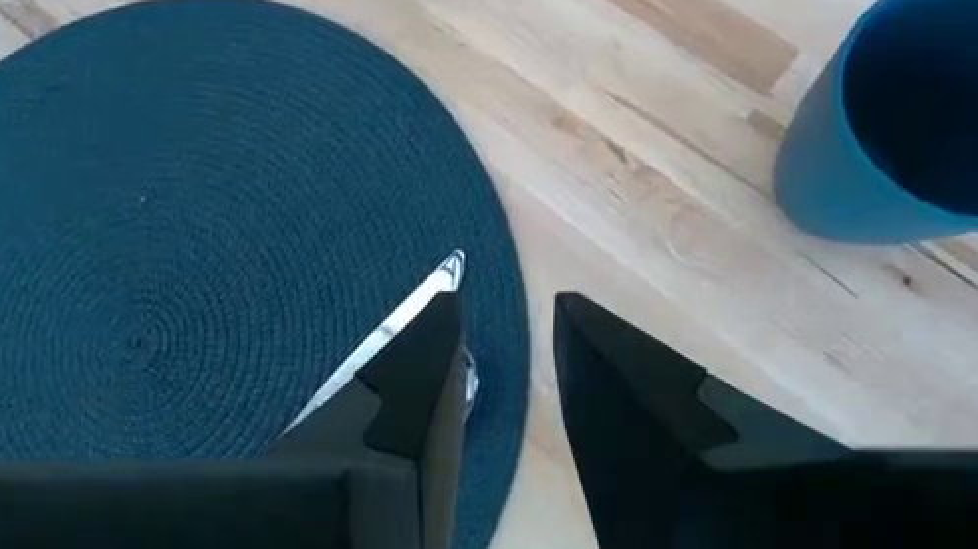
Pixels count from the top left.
To line the gripper up with the blue cup at (935,106), it should move 178 millimeters to the right and 8 millimeters up.
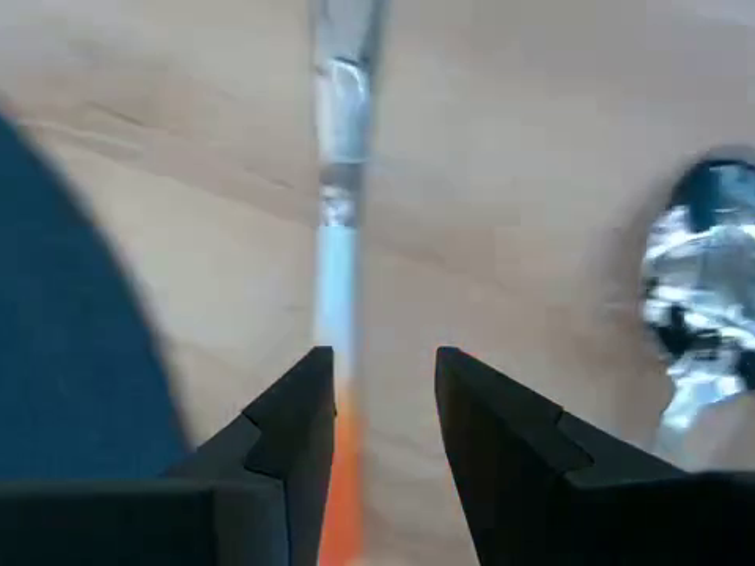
To line the gripper up with the spoon bowl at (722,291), it should move 91 millimeters to the right and 7 millimeters up.
